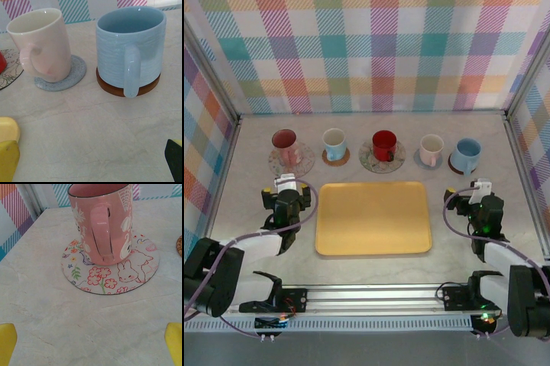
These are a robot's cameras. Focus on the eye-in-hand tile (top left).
How much farther off is the brown coaster located at column 108, row 88 than the cream cup located at column 44, row 43?
=> Just about 0.037 meters.
Need depth of the grey coaster located at column 74, row 72 from the camera.
=> Looks like 0.283 meters.
how far away is pixel column 51, row 94 from the camera in this shot
=> About 0.259 meters.
Find which of pixel column 101, row 57 and the blue mug located at column 129, row 45 lies farther from the camera.
=> Pixel column 101, row 57 is further away.
Between the grey coaster located at column 74, row 72 and the cream cup located at column 44, row 43, how far is it?
=> Around 0.094 meters.
Farther one, pixel column 103, row 137 or pixel column 76, row 175?
=> Pixel column 103, row 137 is the more distant one.
